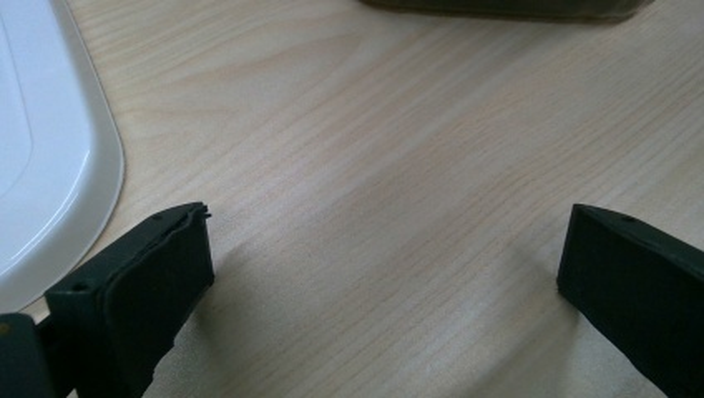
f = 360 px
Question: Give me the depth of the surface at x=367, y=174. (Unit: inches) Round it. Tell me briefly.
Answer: About 4 in.

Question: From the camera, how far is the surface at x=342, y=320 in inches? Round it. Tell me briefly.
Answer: The depth is 4 in.

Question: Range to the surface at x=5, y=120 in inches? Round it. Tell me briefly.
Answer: It's about 4 in away.

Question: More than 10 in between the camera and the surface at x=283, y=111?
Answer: nope

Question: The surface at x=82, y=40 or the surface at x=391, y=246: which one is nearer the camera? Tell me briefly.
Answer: The surface at x=391, y=246 is nearer the lens.

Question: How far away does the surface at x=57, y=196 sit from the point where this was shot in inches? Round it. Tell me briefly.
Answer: Approximately 4 in.

